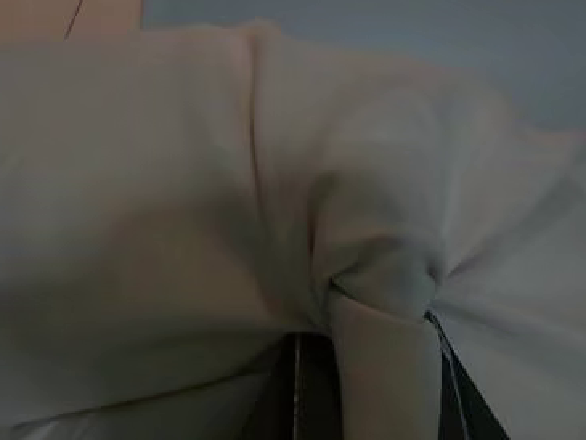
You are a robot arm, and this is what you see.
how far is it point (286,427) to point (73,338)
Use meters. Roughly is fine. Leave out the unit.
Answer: 0.05
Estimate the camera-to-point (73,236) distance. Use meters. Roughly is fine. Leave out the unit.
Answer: 0.10
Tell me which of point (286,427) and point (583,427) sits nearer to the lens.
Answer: point (286,427)
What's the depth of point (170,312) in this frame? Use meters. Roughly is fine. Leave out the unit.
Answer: 0.10
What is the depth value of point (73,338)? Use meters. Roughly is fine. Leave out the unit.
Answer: 0.11
